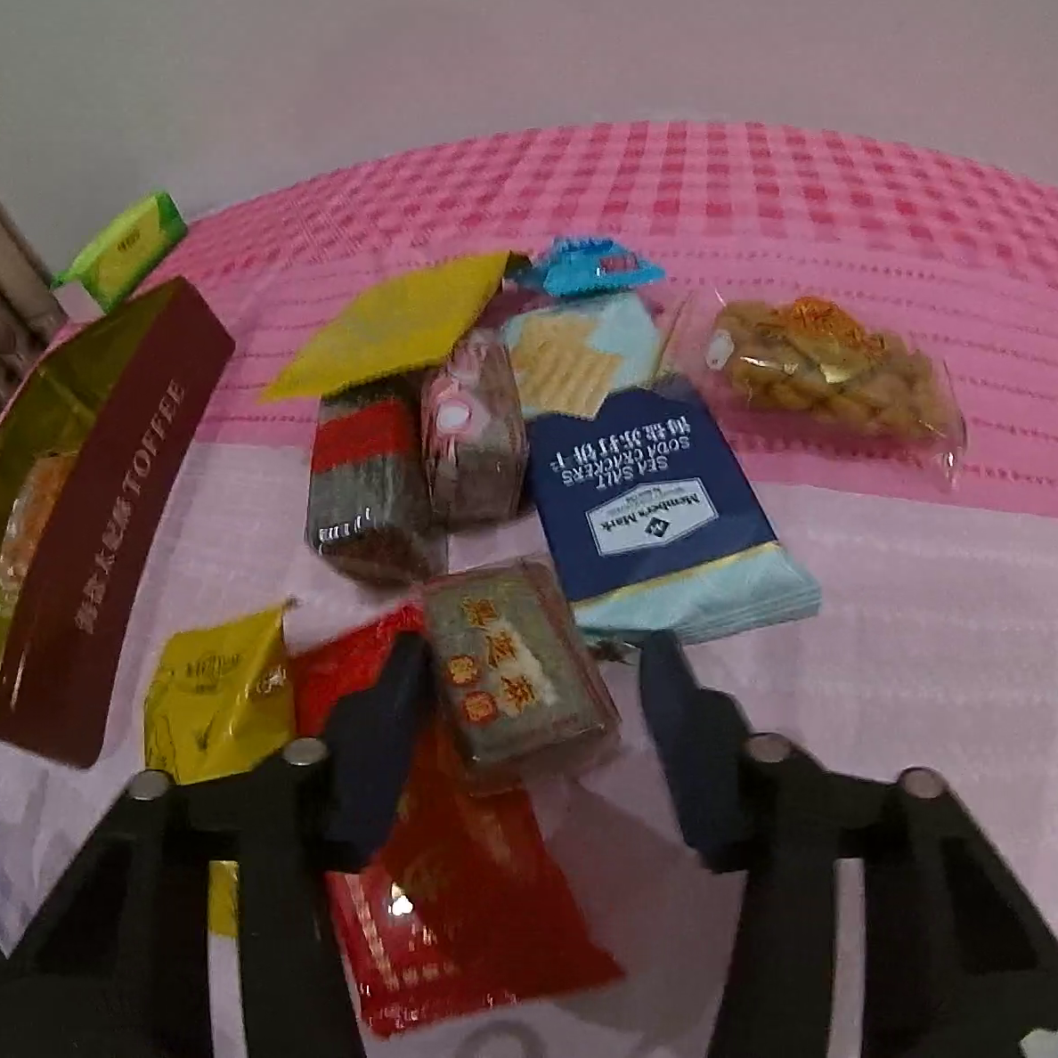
Width across the small grey-green cake packet at (520, 667), please. Round it. I'd estimate 3 centimeters.
I want to know how far the blue cracker packet at (654, 507) is from the camera. Round it. The camera is 13 centimeters from the blue cracker packet at (654, 507).
closer one? the small grey-green cake packet at (520, 667) / the fried twist bag Pretty sure it's the small grey-green cake packet.
How far apart, point to point, are the red packet at (467, 899) and the blue cracker packet at (654, 507)? Round it. Roughly 10 centimeters in a straight line.
